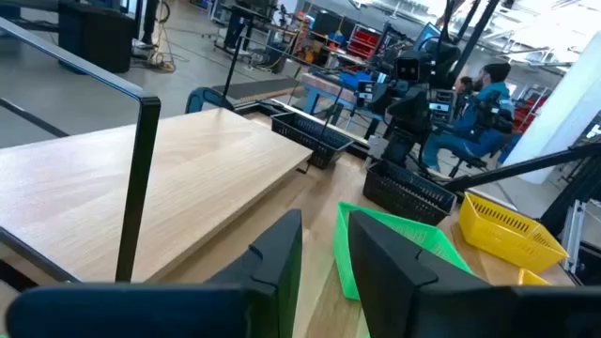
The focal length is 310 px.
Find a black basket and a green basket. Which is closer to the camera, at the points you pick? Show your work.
Black basket: at (404, 192), depth ≈ 51.8 cm
Green basket: at (424, 235), depth ≈ 40.2 cm
Compare the depths: 40.2 < 51.8
Closer to the camera: green basket
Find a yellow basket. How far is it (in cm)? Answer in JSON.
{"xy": [500, 230], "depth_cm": 50.6}
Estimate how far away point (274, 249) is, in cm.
7.3
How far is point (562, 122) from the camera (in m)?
2.900
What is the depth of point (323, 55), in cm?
349.0
